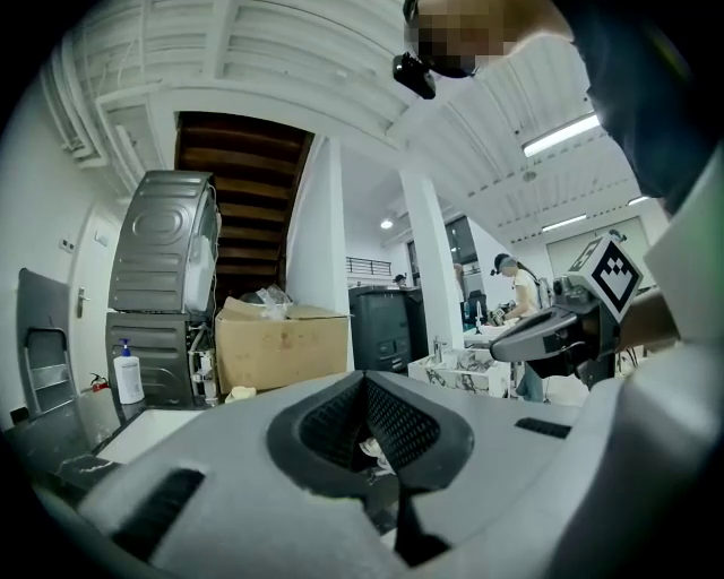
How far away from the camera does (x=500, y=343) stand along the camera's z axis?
158 millimetres

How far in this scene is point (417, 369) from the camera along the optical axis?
86.9cm

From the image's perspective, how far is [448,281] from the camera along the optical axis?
4.427 ft

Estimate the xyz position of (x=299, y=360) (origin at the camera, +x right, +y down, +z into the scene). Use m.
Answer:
(-0.249, 0.289, 0.622)

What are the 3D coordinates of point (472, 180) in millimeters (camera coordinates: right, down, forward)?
(1739, -1697, 2161)

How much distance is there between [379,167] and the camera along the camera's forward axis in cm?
254.2

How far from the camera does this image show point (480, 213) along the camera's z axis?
295.1cm

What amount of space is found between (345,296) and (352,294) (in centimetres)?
27.0

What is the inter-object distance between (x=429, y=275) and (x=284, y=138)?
6.210ft

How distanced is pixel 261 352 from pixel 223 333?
0.15m

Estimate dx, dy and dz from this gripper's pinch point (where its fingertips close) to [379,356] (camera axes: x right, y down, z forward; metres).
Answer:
(0.118, 0.457, 1.084)

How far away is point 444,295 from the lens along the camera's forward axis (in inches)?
51.89

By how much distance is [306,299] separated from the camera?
1.53m

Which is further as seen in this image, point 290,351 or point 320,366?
point 320,366

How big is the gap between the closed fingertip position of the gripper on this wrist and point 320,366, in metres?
0.66

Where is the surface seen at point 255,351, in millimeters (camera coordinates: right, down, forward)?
(-390, 233, 540)

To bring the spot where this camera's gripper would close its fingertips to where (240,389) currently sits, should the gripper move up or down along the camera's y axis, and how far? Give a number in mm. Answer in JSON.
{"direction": "down", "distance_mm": 302}

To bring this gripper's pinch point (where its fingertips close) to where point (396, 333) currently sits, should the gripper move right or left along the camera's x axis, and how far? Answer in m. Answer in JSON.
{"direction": "right", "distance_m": 0.268}

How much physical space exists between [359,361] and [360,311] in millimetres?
375

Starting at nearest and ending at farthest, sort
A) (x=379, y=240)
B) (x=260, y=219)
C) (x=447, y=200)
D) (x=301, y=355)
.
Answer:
1. (x=301, y=355)
2. (x=260, y=219)
3. (x=447, y=200)
4. (x=379, y=240)

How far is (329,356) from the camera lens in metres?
0.70

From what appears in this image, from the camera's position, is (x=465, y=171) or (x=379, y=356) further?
(x=465, y=171)

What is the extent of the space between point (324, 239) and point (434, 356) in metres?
1.10

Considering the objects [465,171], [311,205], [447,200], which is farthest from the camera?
[447,200]

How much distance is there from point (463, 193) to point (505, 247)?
3089 mm

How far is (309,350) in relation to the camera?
64.8cm

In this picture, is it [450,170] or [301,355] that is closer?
[301,355]
